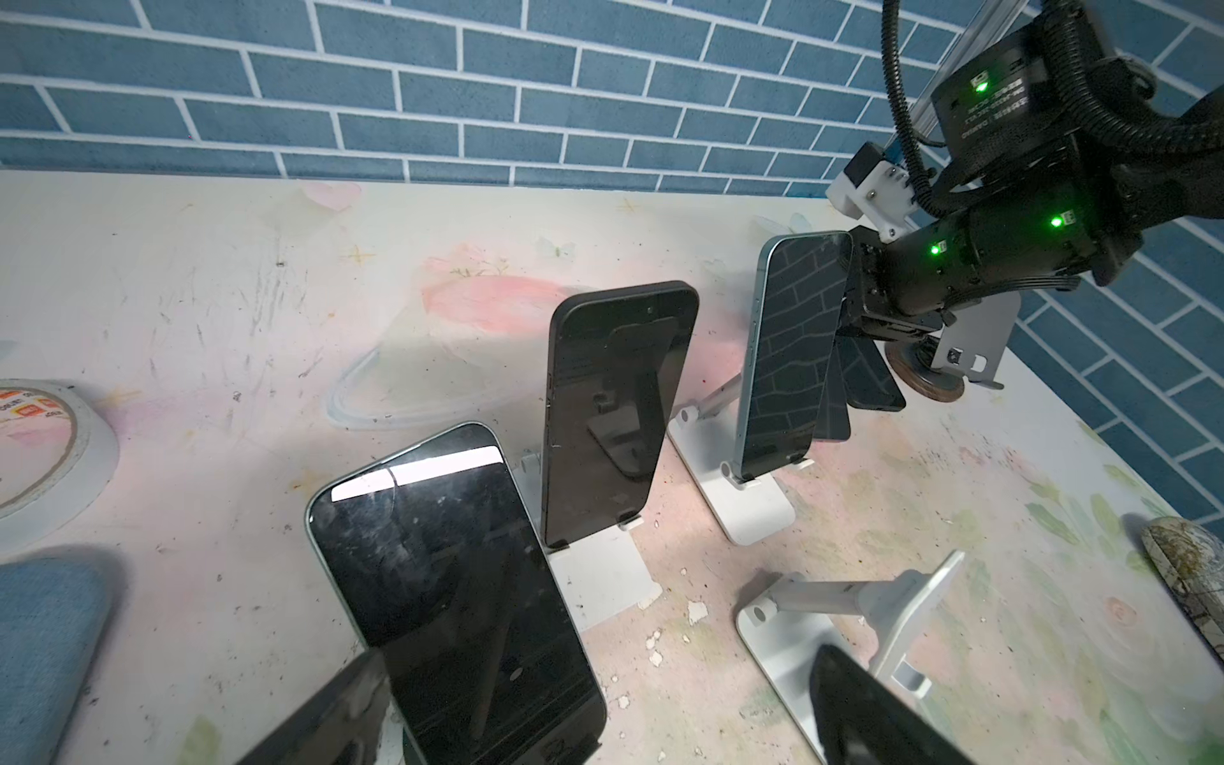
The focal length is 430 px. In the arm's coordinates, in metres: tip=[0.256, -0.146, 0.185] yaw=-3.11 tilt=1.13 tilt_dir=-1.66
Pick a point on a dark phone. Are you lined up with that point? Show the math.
Dark phone: at (801, 272)
Where the gripper would land if lowered vertically: (531, 712)
Error right in the image: about 0.129 m
Error up in the image: about 0.193 m
Image right, in the arm's axes = (cos(yaw), sin(yaw)) = (cos(-3.11), sin(-3.11)) = (-1.000, -0.032)
Image up, in the arm's axes = (-sin(yaw), cos(yaw)) = (0.032, -1.000)
Move = error right * image right + error up * image up = 0.129 * (-1.000, -0.032) + 0.193 * (0.032, -1.000) = (-0.123, -0.197) m
Goal = tip + move = (0.256, -0.146) + (-0.123, -0.197) = (0.133, -0.343) m
Length of the move = sqrt((-0.123)^2 + (-0.197)^2) = 0.232 m
Lined up (within 0.02 m)? 0.232 >= 0.02, so no
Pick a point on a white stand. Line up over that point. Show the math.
White stand: at (784, 623)
Where the gripper would land if lowered vertically: (531, 712)
Error right in the image: about 0.181 m
Error up in the image: about 0.055 m
Image right, in the arm's axes = (cos(yaw), sin(yaw)) = (cos(-3.11), sin(-3.11)) = (-1.000, -0.032)
Image up, in the arm's axes = (-sin(yaw), cos(yaw)) = (0.032, -1.000)
Move = error right * image right + error up * image up = 0.181 * (-1.000, -0.032) + 0.055 * (0.032, -1.000) = (-0.179, -0.061) m
Goal = tip + move = (0.256, -0.146) + (-0.179, -0.061) = (0.077, -0.207) m
Length of the move = sqrt((-0.179)^2 + (-0.061)^2) = 0.189 m
Lined up before the move (within 0.02 m)? 0.189 >= 0.02, so no
